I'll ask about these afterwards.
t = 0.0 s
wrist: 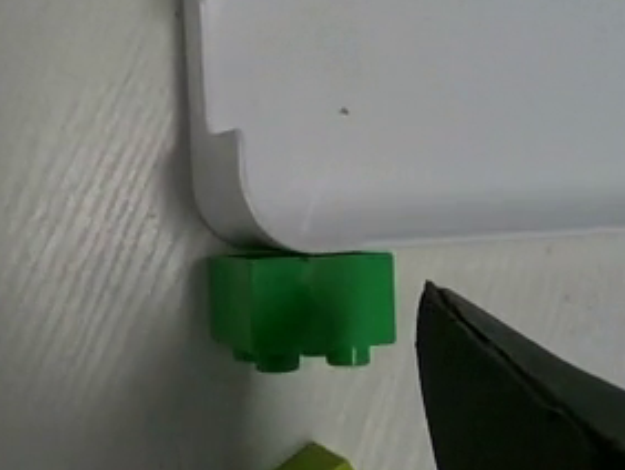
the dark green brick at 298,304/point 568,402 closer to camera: Point 568,402
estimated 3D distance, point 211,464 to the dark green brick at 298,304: 0.05 meters
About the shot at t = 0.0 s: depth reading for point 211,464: 0.20 meters
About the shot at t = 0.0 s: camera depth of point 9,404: 0.18 meters
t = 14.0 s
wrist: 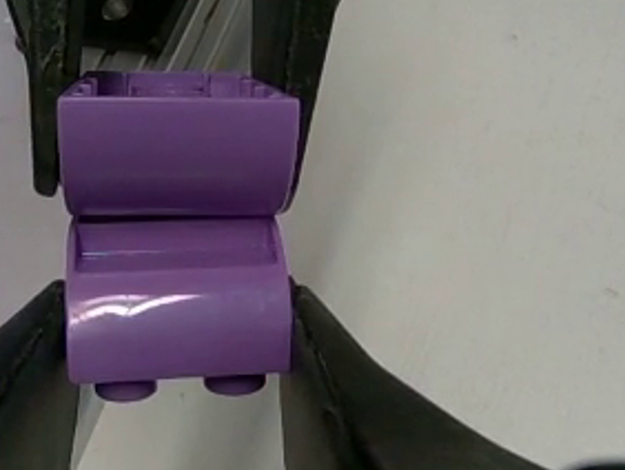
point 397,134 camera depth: 0.44 meters
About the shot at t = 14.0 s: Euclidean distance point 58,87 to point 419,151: 0.31 meters
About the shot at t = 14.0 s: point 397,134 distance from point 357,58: 0.06 meters
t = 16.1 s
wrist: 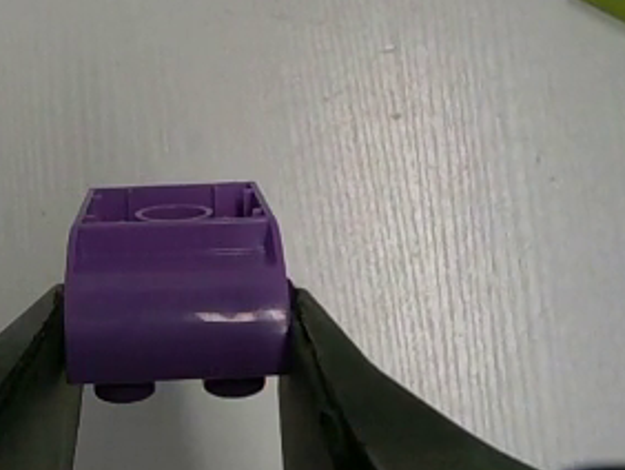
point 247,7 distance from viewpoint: 0.31 meters
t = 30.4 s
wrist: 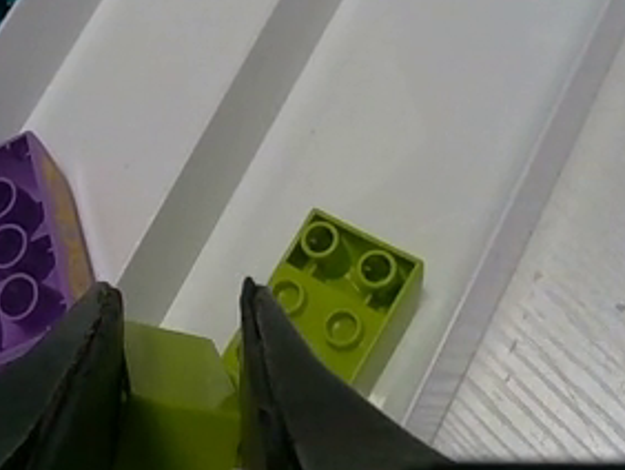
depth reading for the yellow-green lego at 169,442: 0.14 meters
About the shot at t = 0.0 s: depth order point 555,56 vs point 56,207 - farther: Point 555,56
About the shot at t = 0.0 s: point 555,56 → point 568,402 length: 0.16 meters
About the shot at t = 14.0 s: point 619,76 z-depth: 0.43 meters
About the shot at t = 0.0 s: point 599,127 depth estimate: 0.24 meters
